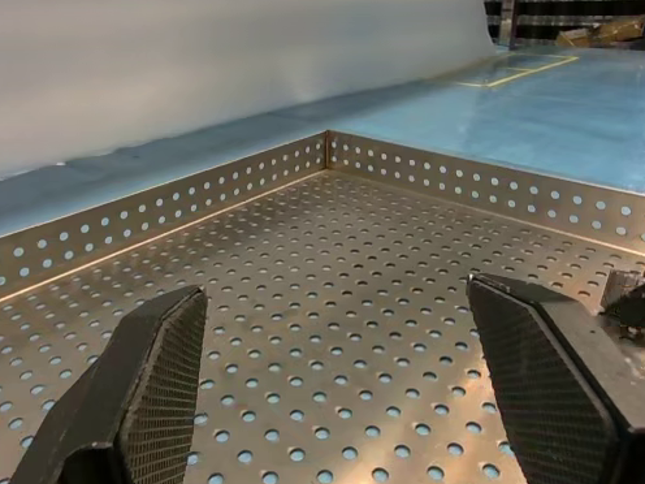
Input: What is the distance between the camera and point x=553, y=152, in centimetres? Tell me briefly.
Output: Point x=553, y=152 sits 55.8 cm from the camera.
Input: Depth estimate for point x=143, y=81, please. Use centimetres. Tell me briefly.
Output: From where the picture was taken, point x=143, y=81 is about 60.1 cm away.
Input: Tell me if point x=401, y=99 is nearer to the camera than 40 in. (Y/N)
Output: Y
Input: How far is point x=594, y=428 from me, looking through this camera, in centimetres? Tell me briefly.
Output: Seen from the camera, point x=594, y=428 lies at a depth of 6.6 cm.
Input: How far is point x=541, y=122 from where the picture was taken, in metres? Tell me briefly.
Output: Point x=541, y=122 sits 0.668 m from the camera.
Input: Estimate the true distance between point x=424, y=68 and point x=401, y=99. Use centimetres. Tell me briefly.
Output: Measured in 3D, the distance from point x=424, y=68 to point x=401, y=99 is 26.4 cm.
